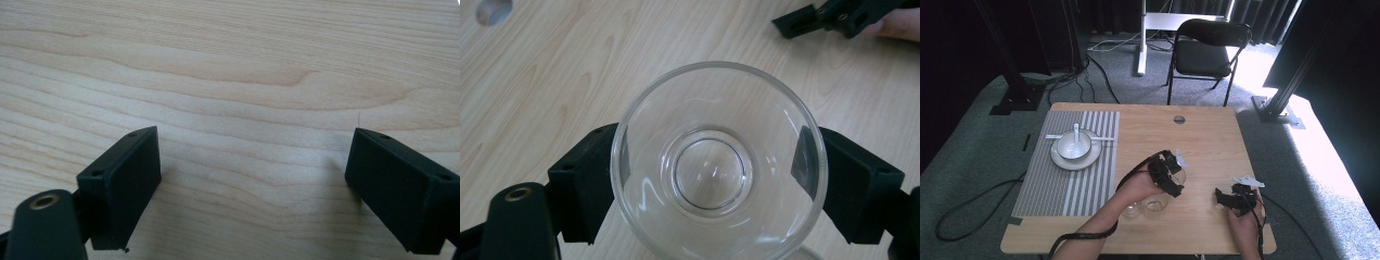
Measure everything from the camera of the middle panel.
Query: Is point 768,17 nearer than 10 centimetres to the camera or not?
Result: no
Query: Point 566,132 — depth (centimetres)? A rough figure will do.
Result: 24 centimetres
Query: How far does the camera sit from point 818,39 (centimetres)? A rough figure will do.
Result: 23 centimetres
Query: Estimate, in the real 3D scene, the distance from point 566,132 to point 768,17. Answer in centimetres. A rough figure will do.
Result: 24 centimetres
